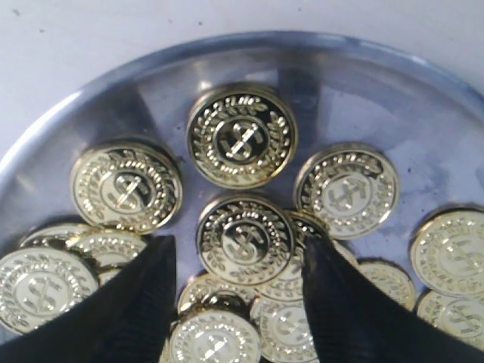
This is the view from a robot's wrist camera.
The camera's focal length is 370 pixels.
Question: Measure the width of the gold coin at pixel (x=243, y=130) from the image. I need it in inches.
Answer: around 1.3 inches

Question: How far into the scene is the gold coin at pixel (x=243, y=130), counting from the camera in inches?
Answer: around 4.5 inches

